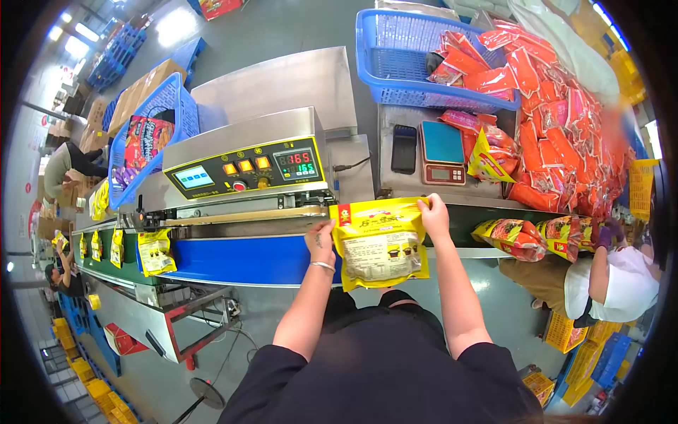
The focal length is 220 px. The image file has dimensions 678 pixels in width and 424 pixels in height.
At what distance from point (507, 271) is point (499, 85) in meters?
1.040

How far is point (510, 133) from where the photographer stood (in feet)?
2.052

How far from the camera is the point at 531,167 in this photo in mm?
518

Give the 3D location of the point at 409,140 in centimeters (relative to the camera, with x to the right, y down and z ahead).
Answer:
(24.9, -25.4, 68.8)

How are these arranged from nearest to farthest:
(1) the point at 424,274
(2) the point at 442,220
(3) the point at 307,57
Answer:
1. (2) the point at 442,220
2. (1) the point at 424,274
3. (3) the point at 307,57

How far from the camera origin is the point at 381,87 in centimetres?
56.8

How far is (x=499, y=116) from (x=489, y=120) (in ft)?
0.236

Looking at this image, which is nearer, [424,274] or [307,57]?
[424,274]

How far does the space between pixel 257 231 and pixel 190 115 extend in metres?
0.554

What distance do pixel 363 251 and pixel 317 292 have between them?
139mm

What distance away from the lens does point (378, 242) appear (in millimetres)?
481

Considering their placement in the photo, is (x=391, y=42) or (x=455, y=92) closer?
(x=455, y=92)

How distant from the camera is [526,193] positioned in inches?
21.25

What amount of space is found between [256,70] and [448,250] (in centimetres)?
90.4

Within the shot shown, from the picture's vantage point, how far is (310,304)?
1.325ft

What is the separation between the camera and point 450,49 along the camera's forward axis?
21.33 inches

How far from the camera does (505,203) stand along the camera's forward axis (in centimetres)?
61.9

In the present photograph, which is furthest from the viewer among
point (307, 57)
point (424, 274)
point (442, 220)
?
point (307, 57)

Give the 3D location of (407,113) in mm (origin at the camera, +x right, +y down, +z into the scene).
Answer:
(260, -371, 710)

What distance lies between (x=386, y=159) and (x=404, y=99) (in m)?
0.218

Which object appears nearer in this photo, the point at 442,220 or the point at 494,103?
the point at 442,220

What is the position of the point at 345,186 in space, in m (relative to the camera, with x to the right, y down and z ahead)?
(0.030, -0.095, 0.743)

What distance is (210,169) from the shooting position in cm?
40.2
